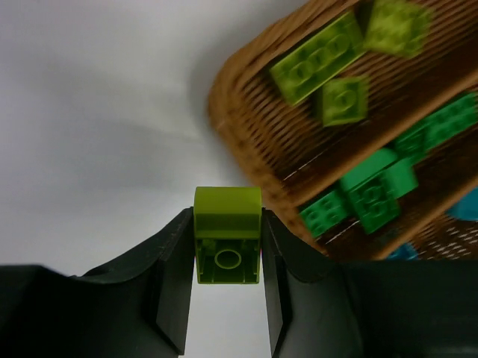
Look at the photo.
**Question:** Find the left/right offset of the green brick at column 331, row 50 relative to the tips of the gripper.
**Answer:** Right: 7.1 cm.

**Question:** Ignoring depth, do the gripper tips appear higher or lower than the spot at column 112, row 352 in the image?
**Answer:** Higher.

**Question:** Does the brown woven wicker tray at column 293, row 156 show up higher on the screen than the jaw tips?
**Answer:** Yes.

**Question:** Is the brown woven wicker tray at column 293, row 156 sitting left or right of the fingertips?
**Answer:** Right.

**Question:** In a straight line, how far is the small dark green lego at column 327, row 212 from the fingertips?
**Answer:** 13.7 cm.

